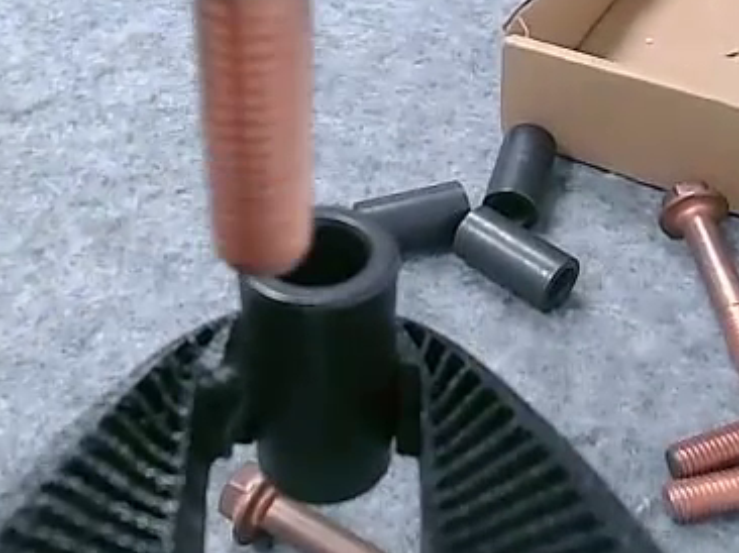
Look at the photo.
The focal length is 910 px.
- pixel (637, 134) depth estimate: 28.1 centimetres
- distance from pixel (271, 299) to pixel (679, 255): 18.6 centimetres
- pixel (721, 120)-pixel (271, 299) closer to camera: pixel (271, 299)
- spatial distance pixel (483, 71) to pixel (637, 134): 7.0 centimetres
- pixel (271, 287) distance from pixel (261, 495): 12.0 centimetres
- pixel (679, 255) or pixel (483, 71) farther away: pixel (483, 71)
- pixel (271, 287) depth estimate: 11.1 centimetres
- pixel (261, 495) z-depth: 22.0 centimetres
